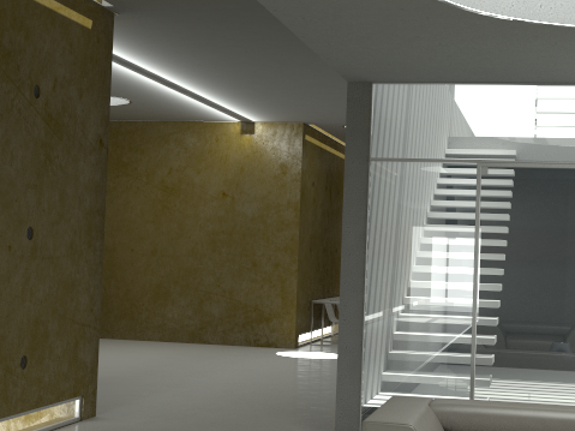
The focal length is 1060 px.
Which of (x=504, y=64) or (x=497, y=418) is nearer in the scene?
(x=497, y=418)

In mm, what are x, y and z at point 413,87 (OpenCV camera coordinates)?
(952, -969, 7987)

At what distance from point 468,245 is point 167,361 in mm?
6181

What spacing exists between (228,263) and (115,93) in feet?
11.3

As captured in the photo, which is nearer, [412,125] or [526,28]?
[526,28]

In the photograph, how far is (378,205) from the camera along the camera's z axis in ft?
26.3

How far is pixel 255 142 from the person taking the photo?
15.7 metres

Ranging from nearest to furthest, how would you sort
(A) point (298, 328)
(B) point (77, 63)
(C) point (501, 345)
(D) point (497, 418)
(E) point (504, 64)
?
(D) point (497, 418) → (E) point (504, 64) → (C) point (501, 345) → (B) point (77, 63) → (A) point (298, 328)

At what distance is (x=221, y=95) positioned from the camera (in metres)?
13.2

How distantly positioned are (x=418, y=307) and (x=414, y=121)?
1397 millimetres

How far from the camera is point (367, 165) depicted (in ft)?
26.4

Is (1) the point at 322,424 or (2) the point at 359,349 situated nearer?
(2) the point at 359,349

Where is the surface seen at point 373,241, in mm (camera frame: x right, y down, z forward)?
(654, 199, 8010)

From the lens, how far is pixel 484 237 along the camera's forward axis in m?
7.77

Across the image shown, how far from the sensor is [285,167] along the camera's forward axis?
1559 centimetres

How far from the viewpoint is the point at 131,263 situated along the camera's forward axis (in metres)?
16.1

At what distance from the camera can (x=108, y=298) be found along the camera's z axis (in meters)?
16.2

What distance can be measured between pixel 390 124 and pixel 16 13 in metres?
2.79

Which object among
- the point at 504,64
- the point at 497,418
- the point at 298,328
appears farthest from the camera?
the point at 298,328

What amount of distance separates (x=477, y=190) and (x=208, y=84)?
17.5 feet

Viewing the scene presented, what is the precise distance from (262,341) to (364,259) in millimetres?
7739

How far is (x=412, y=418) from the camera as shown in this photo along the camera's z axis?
5.31 m

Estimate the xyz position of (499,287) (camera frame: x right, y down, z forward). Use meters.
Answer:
(1.56, 0.53, 7.73)
